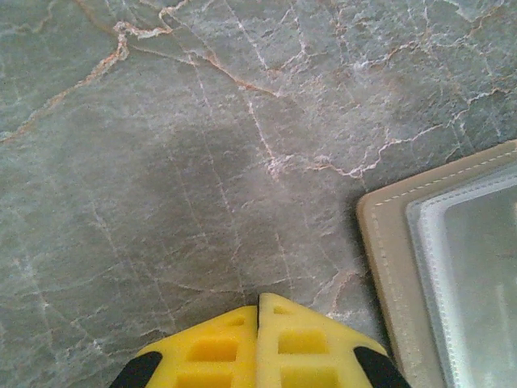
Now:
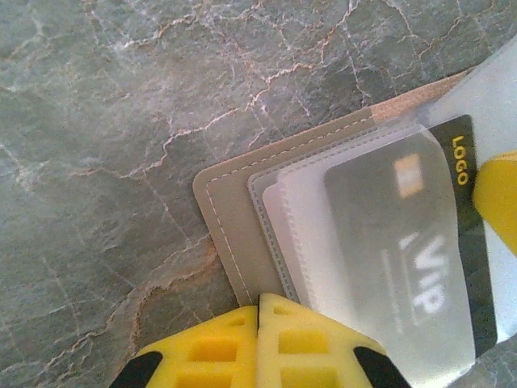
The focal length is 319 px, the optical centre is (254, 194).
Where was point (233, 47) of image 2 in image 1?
[444, 71]
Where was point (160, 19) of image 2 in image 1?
[391, 44]
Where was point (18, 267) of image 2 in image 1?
[258, 240]
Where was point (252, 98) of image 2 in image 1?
[453, 116]
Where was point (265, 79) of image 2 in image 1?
[466, 100]
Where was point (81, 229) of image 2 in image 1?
[307, 215]
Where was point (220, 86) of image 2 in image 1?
[429, 103]
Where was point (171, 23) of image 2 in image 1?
[399, 48]
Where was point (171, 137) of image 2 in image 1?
[386, 145]
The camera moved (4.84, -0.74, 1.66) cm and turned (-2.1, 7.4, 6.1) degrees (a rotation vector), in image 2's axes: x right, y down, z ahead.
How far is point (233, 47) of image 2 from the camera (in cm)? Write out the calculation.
In image 1: (444, 71)
Lens distortion: small
Corrected for the turn = (444, 71) rotated by (2.1, -7.4, -6.1) degrees = (381, 49)
Shift in x = 381 − 233 = 148 px
Pixels from centre = 381 − 254 = 127 px
Depth = (focal length × move right − pixels from centre × move ahead) ÷ shift = (319 × 4.84 − 127 × 1.66) ÷ 148 = (1543.96 − 210.82) ÷ 148 = 1333.14 ÷ 148 = 9.0 cm
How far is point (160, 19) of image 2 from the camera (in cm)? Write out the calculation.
In image 1: (391, 44)
Lens distortion: small
Corrected for the turn = (391, 44) rotated by (2.1, -7.4, -6.1) degrees = (330, 25)
Shift in x = 330 − 160 = 170 px
Pixels from centre = 330 − 254 = 76 px
Depth = (focal length × move right − pixels from centre × move ahead) ÷ shift = (319 × 4.84 − 76 × 1.66) ÷ 170 = (1543.96 − 126.16) ÷ 170 = 1417.8 ÷ 170 = 8.3 cm
